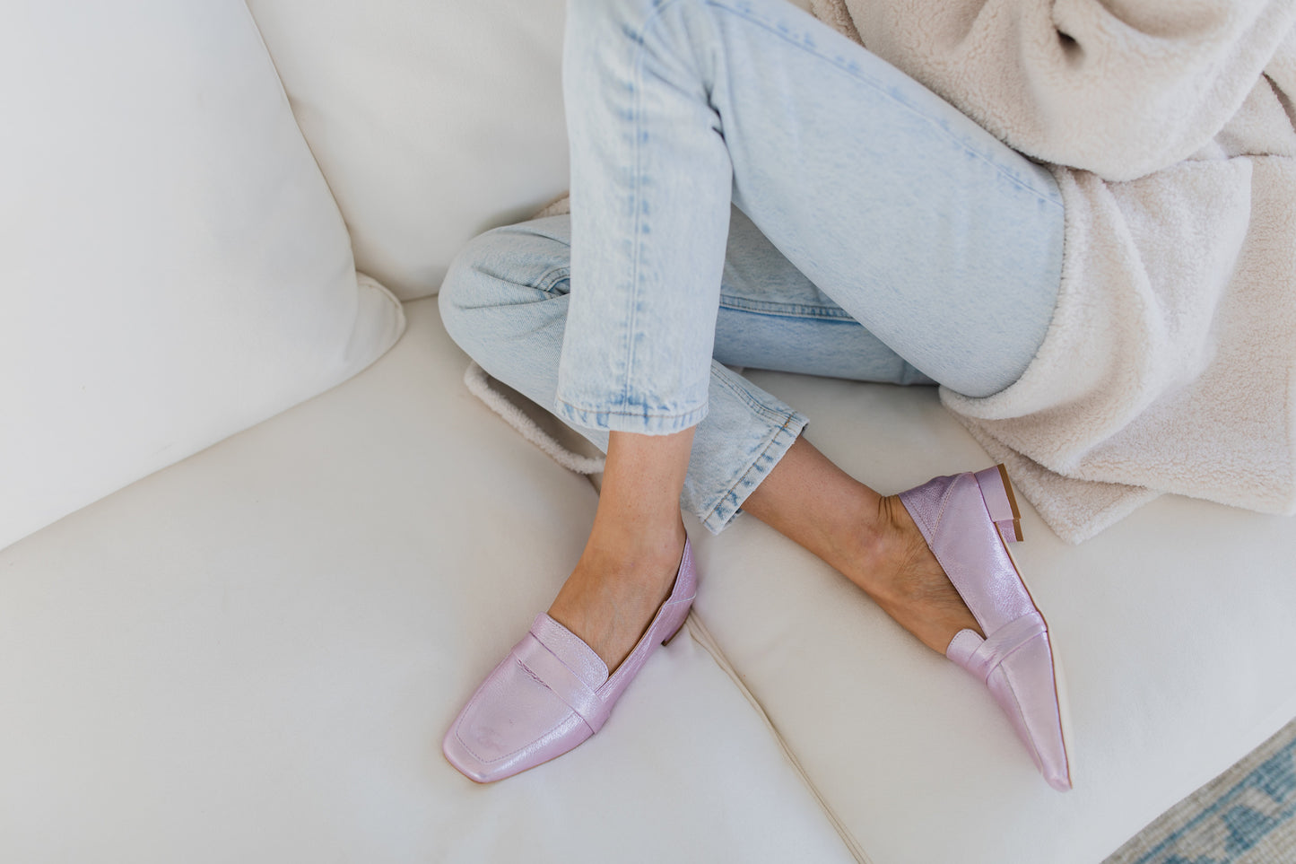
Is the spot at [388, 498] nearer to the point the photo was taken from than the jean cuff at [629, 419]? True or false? False
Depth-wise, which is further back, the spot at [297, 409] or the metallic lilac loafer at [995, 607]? The spot at [297, 409]
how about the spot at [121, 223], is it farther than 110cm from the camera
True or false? False
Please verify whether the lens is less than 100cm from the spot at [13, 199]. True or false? True
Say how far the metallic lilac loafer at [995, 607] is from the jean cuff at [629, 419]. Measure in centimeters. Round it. 32cm
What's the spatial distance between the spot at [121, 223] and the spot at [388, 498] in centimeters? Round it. 31cm
